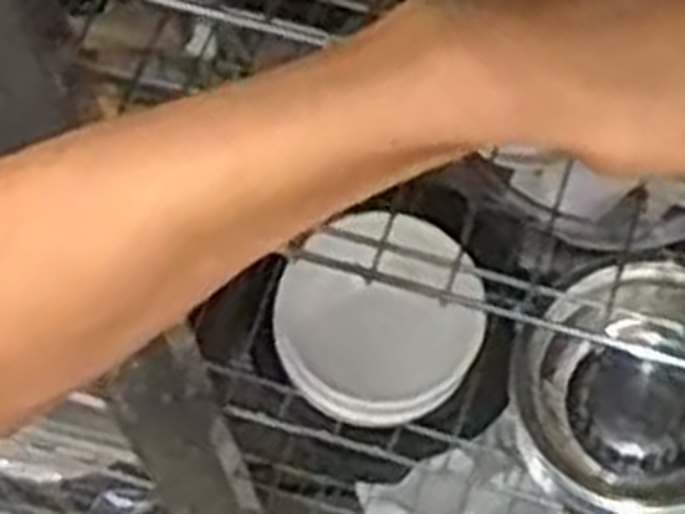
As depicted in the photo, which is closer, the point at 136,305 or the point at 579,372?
the point at 136,305

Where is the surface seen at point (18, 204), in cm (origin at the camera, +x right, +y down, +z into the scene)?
(-9.1, -1.5, 40.2)

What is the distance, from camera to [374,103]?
399mm

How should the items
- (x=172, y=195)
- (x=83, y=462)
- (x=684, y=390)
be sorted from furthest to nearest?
(x=83, y=462)
(x=684, y=390)
(x=172, y=195)

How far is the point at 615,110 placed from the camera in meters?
0.403

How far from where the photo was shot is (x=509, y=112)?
401 millimetres

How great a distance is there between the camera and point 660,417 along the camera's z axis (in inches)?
32.69

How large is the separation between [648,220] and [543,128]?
52.1 centimetres

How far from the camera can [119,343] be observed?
1.400ft

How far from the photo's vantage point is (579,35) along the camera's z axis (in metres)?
0.407

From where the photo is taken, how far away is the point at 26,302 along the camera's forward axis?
406 millimetres

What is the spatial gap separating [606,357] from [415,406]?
118 mm

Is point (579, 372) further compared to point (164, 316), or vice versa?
point (579, 372)

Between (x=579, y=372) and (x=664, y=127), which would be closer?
(x=664, y=127)

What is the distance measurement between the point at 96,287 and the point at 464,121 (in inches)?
4.54

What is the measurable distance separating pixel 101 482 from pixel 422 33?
110.8cm

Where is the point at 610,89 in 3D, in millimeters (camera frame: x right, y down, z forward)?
(76, -47, 402)

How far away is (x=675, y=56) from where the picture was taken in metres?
0.406

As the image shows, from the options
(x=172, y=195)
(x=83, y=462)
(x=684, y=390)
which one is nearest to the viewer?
(x=172, y=195)

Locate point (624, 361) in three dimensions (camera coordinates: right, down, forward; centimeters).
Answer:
(16.8, 6.2, 84.0)

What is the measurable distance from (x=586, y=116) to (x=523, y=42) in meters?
0.028

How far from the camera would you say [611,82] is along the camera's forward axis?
403mm

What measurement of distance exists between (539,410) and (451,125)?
0.426m
